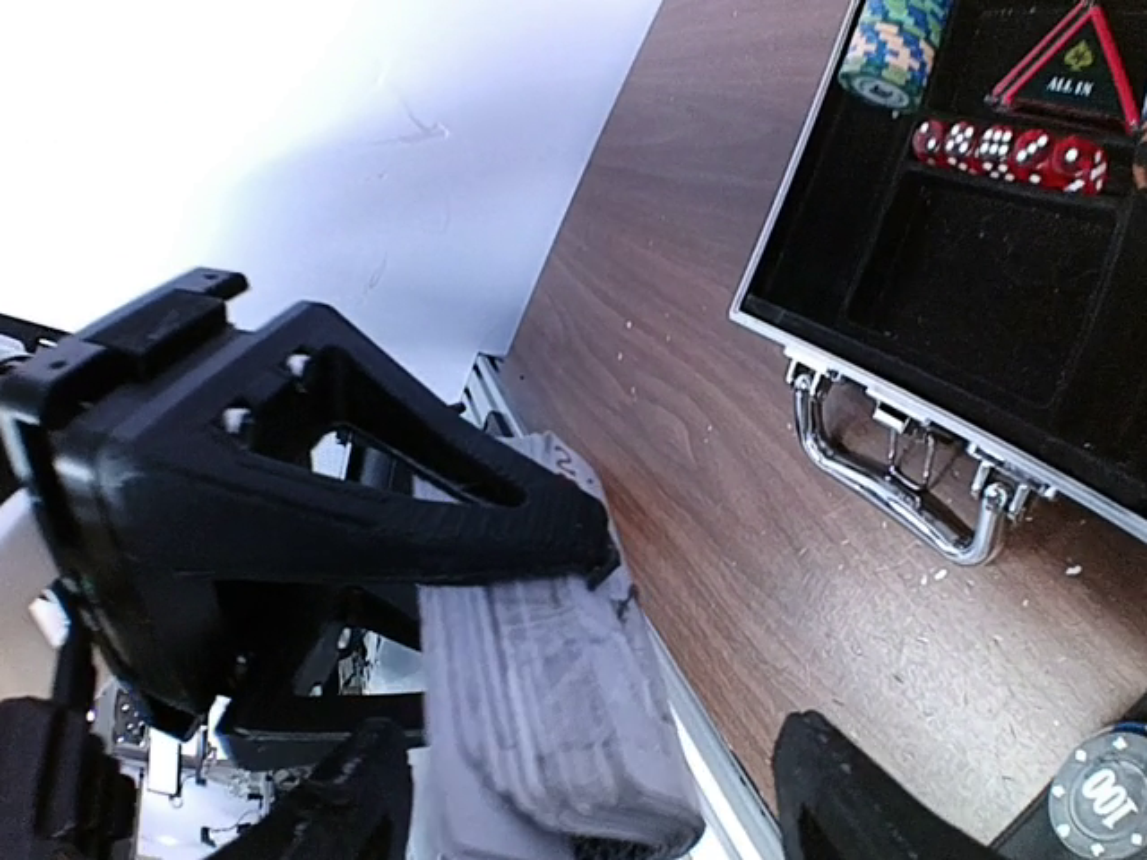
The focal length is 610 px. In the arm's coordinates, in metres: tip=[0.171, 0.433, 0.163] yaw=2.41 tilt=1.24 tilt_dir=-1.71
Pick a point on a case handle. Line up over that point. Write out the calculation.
Case handle: pixel (905, 500)
Spot straight below the gripper: (975, 696)
Offset right in the image ≈ -0.009 m
Offset up in the image ≈ 0.073 m
Image right, in the arm's axes = (cos(yaw), sin(yaw)) = (cos(2.41), sin(2.41)) = (-0.744, 0.668)
Image up, in the arm's axes = (-sin(yaw), cos(yaw)) = (-0.668, -0.744)
Move = offset right × image right + offset up × image up = -0.009 × (-0.744, 0.668) + 0.073 × (-0.668, -0.744) = (-0.042, -0.060) m
New position = tip + move = (0.171, 0.433) + (-0.042, -0.060) = (0.129, 0.373) m
Length of the move = √((-0.042)² + (-0.060)²) = 0.073 m
Lined up before moving (within 0.02 m)? 0.073 ≥ 0.02, so no
